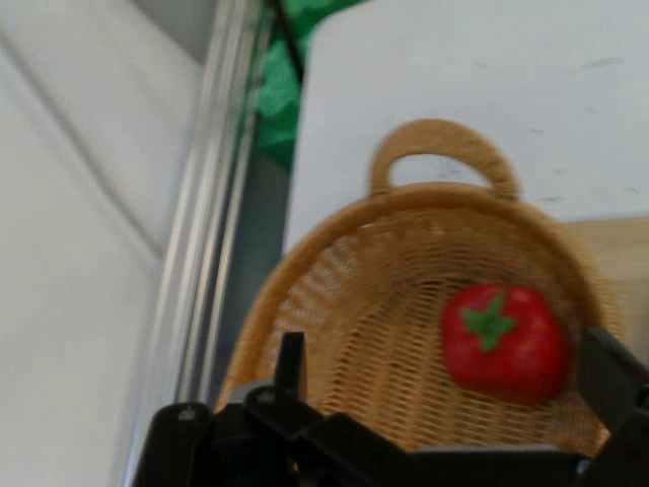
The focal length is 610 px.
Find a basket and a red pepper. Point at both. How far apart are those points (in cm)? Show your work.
Basket: pixel (335, 316), depth ≈ 50.5 cm
Red pepper: pixel (504, 340), depth ≈ 37.4 cm
Difference across the image ≈ 10.1 cm
Depth difference = 50.5 - 37.4 = 13.1 cm
Distance = √(difference across the image² + depth difference²) = √(10.1² + 13.1²) = 16.5 cm
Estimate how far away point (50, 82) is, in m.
0.663
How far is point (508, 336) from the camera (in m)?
0.374
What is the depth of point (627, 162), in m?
0.467
